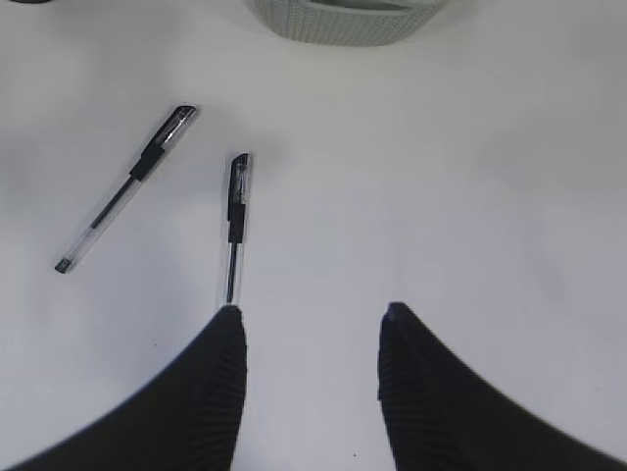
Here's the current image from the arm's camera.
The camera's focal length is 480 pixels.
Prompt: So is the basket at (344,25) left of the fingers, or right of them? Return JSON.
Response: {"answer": "right"}

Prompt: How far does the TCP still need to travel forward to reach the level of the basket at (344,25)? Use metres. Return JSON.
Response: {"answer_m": 0.257}

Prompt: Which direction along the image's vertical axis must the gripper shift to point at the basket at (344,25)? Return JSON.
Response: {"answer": "up"}

